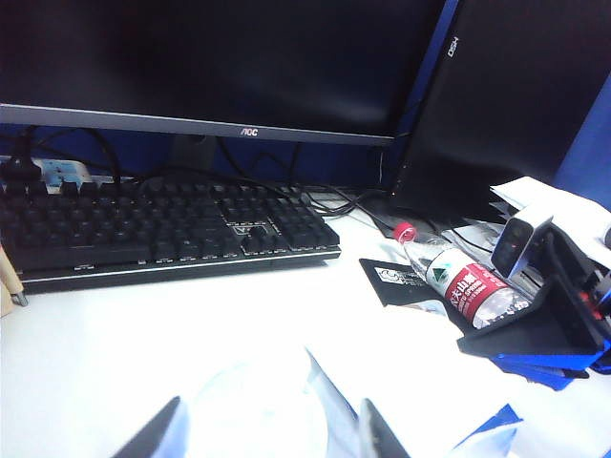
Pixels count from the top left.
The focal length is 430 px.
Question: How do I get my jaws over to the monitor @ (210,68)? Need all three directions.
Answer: 10.3 cm left / 0.7 cm up / 41.4 cm forward

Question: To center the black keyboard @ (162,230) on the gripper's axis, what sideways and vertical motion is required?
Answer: 15.1 cm left / 14.0 cm down

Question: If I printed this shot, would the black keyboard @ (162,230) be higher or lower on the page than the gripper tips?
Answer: higher

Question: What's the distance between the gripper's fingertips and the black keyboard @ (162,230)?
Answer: 38.9 cm

